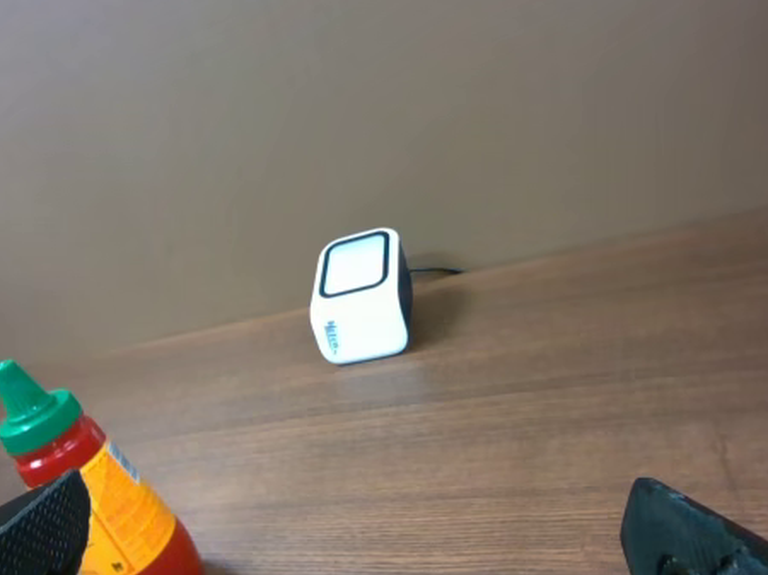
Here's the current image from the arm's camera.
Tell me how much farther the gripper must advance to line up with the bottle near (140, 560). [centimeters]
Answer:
~14.8 centimeters.
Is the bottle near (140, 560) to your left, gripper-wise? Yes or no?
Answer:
Yes.
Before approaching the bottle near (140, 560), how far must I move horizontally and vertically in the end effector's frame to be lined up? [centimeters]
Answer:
12.2 centimeters to the left, then 19.0 centimeters down.
